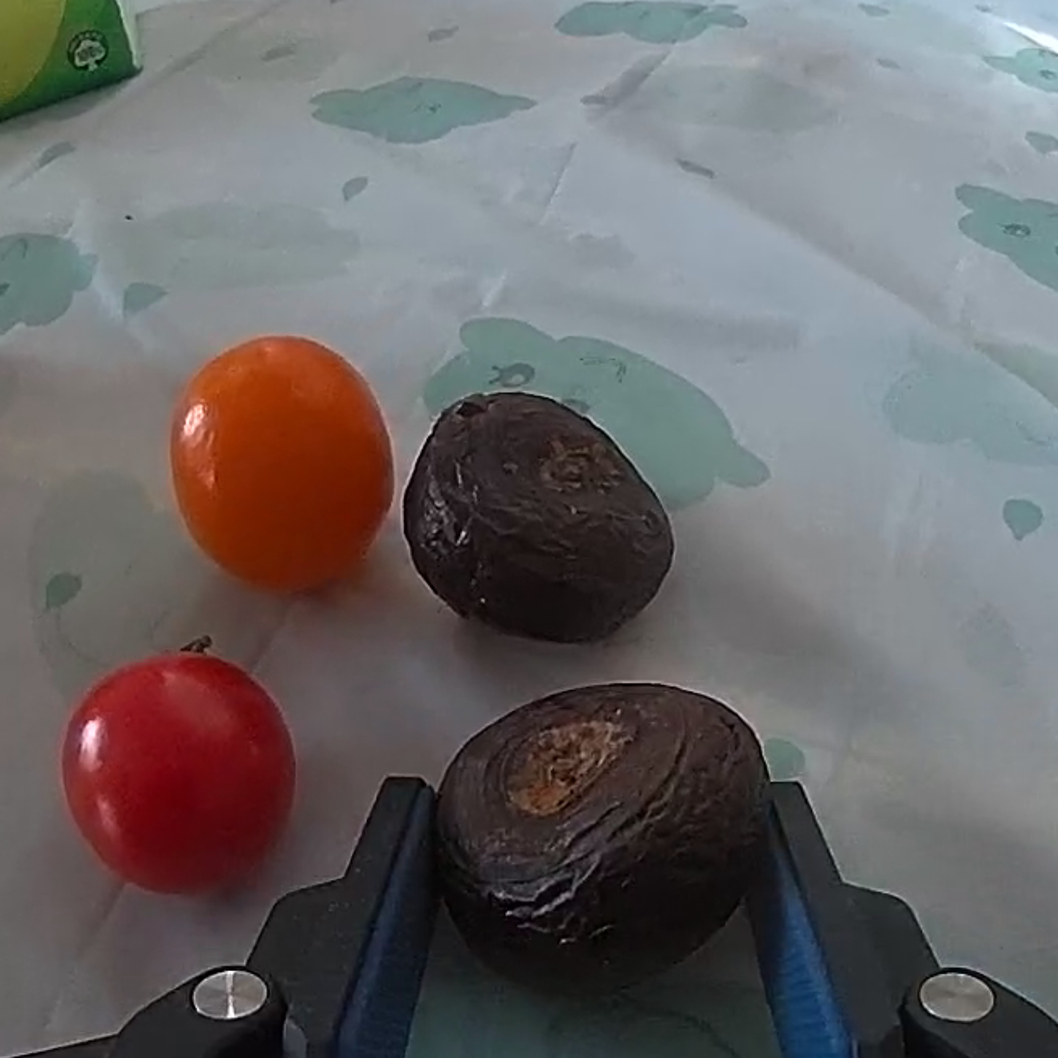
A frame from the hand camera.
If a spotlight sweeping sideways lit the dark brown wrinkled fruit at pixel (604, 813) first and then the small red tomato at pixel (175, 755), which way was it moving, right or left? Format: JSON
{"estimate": "left"}
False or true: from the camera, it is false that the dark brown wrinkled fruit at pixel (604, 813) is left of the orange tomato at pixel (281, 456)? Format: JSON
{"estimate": "true"}
